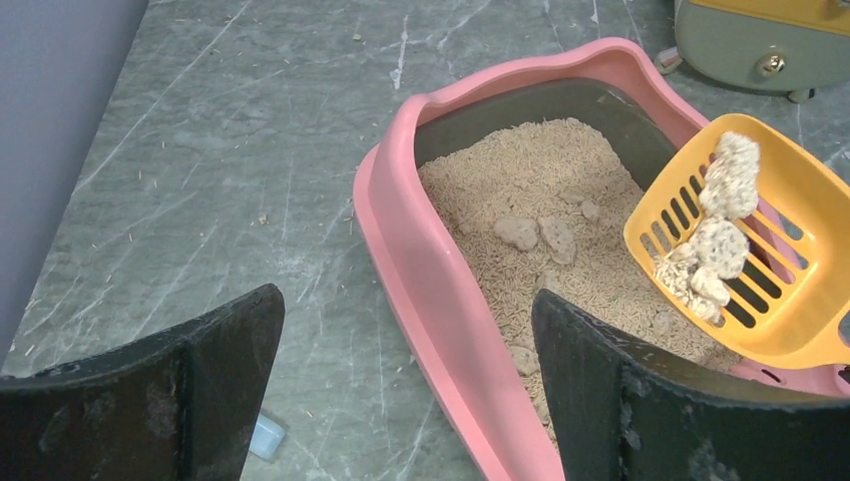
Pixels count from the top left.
Compared with the right side of the image, does the left side show less or more of the litter box at pixel (597, 84)?
=> less
Would turning the camera left swing it away from or toward the yellow slotted plastic scoop at pixel (786, 308)?
=> away from
